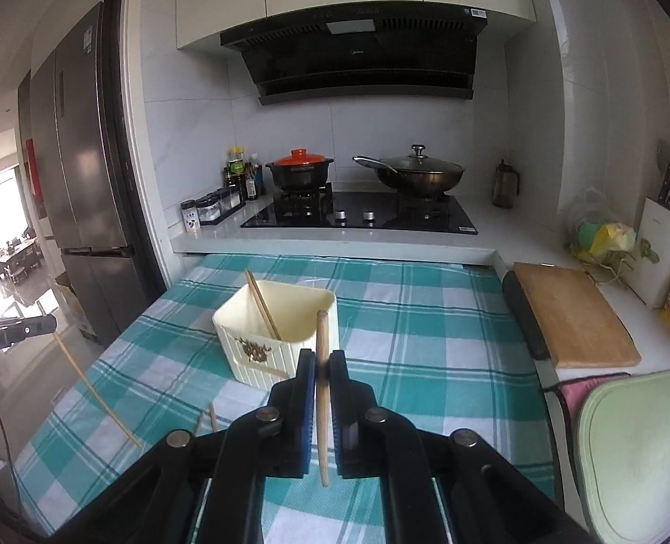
### Need depth of point [261, 215] from the camera.
Options: 1.800 meters | 0.566 meters | 0.318 meters | 1.010 meters
1.010 meters

### please estimate depth for point [454, 377]
Options: 0.267 meters | 0.416 meters
0.416 meters

### distance from camera to point [427, 299]?
Options: 0.357 meters | 0.610 meters
0.610 meters

### Do you think point [408, 127] or point [397, 262] is closer to the camera?
Options: point [397, 262] | point [408, 127]
point [397, 262]

### camera to point [365, 324] distance pls
Options: 0.554 meters | 0.378 meters | 0.812 meters
0.554 meters

### What is the distance between point [408, 127] and point [261, 215], measured point to point?
Options: 1.125 meters | 0.445 meters | 0.708 meters
0.708 meters

### Distance of point [273, 119] from the lens?
Options: 2.837 meters | 1.177 meters | 1.827 meters
1.177 meters

